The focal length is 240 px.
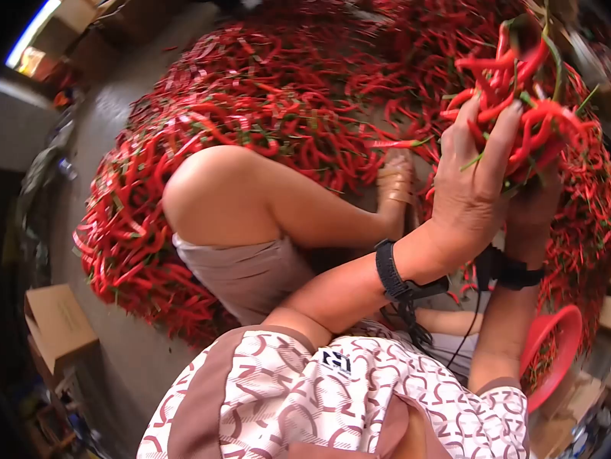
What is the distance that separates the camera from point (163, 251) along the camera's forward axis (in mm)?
345

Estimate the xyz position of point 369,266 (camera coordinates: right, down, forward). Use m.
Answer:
(0.069, 0.039, 0.243)

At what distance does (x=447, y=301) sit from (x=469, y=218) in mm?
497

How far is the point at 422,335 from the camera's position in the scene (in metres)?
0.412

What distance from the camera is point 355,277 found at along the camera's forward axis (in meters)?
0.250

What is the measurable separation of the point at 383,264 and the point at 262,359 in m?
0.150

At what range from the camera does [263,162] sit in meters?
0.273

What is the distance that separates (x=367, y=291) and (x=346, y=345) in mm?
64

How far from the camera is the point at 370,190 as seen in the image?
54.1 cm

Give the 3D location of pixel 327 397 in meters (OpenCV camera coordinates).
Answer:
(0.014, 0.127, 0.145)

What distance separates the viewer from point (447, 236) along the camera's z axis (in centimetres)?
18.8

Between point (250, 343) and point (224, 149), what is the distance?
0.207 meters

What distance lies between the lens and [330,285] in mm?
263

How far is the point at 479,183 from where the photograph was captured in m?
0.150

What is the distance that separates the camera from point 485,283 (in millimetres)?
256

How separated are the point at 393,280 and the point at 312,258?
22.4 centimetres

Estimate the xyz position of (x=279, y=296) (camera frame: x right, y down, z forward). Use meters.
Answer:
(-0.037, 0.094, 0.321)
